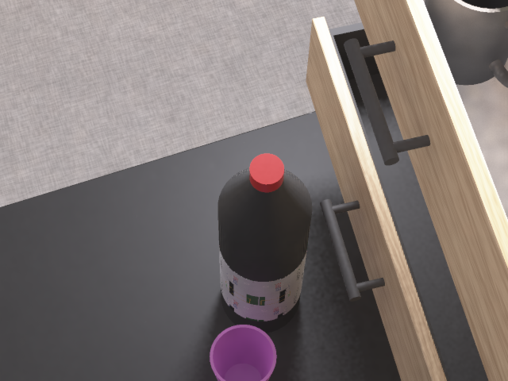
Input: Report the depth value at the bottle @ (263, 244).
Output: 102.2 cm
Input: Which is farther away in this picture, the spot at (462, 89) or the spot at (205, 214)?
Output: the spot at (205, 214)
Input: The bottle @ (263, 244) and the spot at (462, 89): distance?
Output: 24.7 cm
Input: Please compute the straight-line distance between the spot at (384, 92) and the spot at (245, 318).
Output: 28.2 cm
Input: Along the viewing direction, how far away is the spot at (398, 180)?
Output: 114.6 cm
